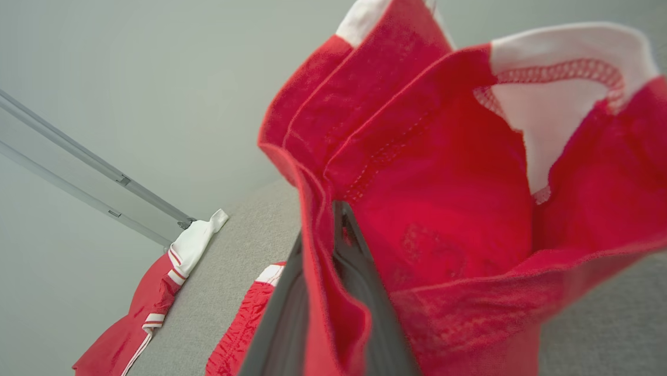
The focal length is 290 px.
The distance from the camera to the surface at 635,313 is 12.5 centimeters.
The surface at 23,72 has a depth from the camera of 66.1 centimeters.
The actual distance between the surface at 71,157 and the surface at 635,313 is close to 115.7 centimeters.
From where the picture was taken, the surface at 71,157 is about 81.1 centimeters away.
